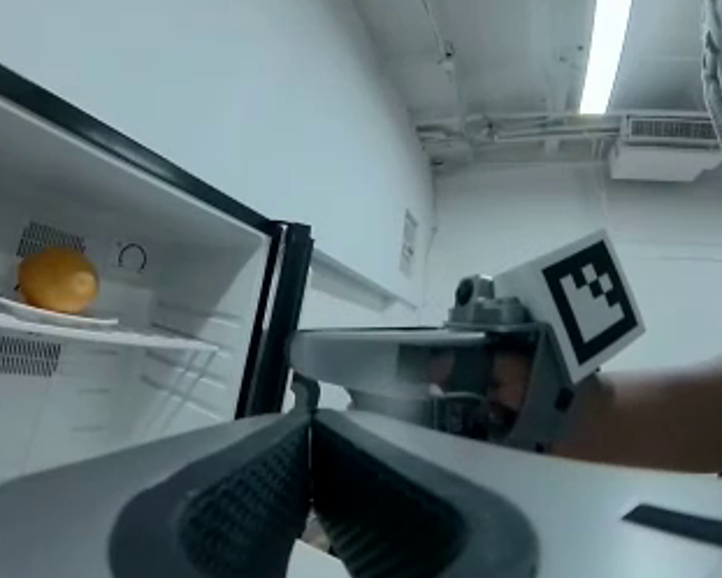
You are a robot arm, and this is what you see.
farther from camera (the orange near (x=59, y=277) vs the spot at pixel (x=432, y=152)) - the spot at pixel (x=432, y=152)
camera-to-spot at pixel (x=528, y=251) distance - 2.4 m
further back: the spot at pixel (x=421, y=242) or the spot at pixel (x=537, y=10) - the spot at pixel (x=421, y=242)
measured depth of the spot at pixel (x=372, y=284) - 1.8 m
the spot at pixel (x=412, y=240) depth from viewpoint - 2.3 m
